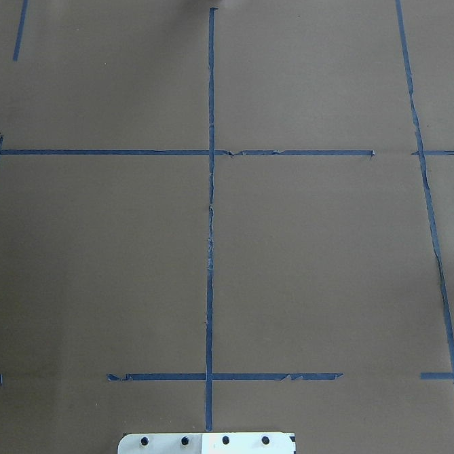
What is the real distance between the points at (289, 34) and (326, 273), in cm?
51.1
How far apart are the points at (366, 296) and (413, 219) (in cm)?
17.2
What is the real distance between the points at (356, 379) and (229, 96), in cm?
57.1
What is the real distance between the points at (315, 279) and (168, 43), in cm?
57.1
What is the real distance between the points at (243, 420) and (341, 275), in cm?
28.9
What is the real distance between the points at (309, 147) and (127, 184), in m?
0.352
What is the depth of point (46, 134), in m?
0.908
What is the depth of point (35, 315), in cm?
78.9
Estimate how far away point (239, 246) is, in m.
0.831
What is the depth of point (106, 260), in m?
0.825
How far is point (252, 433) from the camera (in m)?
0.717
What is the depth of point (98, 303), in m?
0.797
